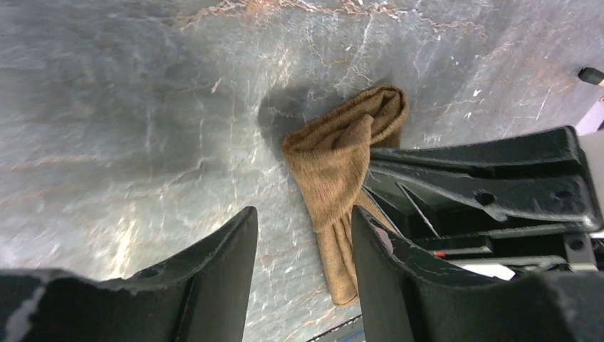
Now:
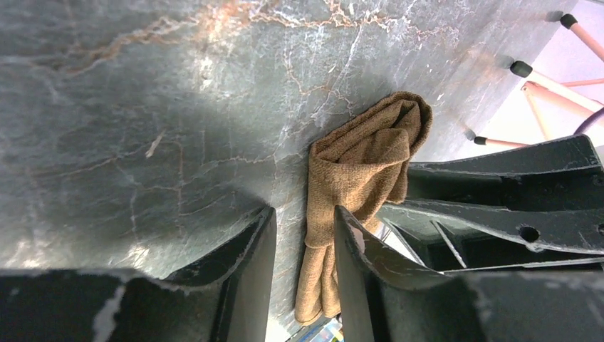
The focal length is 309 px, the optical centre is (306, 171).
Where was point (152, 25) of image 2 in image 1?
[219, 4]
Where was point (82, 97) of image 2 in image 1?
[180, 44]
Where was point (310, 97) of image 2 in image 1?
[331, 69]
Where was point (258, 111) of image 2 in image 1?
[289, 73]
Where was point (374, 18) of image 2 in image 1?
[383, 9]
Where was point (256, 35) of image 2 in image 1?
[285, 15]
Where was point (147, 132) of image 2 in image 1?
[213, 74]
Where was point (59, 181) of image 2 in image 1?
[163, 96]
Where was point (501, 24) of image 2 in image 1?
[546, 24]
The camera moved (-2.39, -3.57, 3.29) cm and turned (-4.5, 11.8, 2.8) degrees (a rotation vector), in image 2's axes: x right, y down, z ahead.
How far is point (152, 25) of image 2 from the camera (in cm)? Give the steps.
Match in image 1: (219, 4)
Lens distortion: small
With the camera's turn undone = (219, 4) rotated by (4.5, -11.8, -2.8) degrees = (128, -39)
Disparity in y = -39 - 25 = -64 px
Pixels from centre = -39 - 171 = -210 px
Depth = (focal length * move down - pixels from centre * move ahead) / disparity = (309 * (-3.57) - (-210) * 3.29) / (-64) = (-1103.13 - (-690.9)) / (-64) = -412.23 / (-64) = 6.4 cm
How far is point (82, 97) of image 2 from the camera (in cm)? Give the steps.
Match in image 1: (180, 44)
Lens distortion: small
With the camera's turn undone = (180, 44) rotated by (4.5, -11.8, -2.8) degrees = (83, 6)
Disparity in y = 6 - 97 = -91 px
Pixels from centre = 6 - 171 = -165 px
Depth = (focal length * move down - pixels from centre * move ahead) / disparity = (309 * (-3.57) - (-165) * 3.29) / (-91) = (-1103.13 - (-542.85)) / (-91) = -560.28 / (-91) = 6.2 cm
